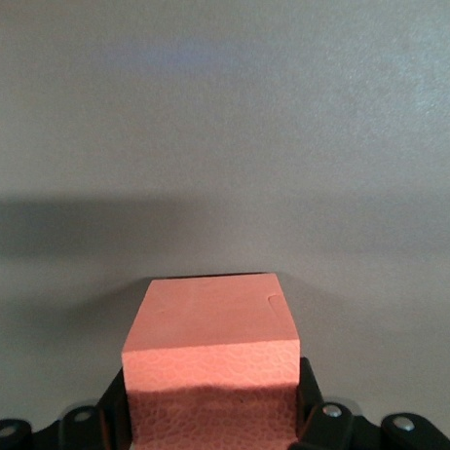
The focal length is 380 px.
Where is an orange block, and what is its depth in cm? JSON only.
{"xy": [211, 353], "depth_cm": 11.7}
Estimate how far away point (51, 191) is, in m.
0.181
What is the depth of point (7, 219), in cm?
18.3
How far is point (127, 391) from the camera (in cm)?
12.6
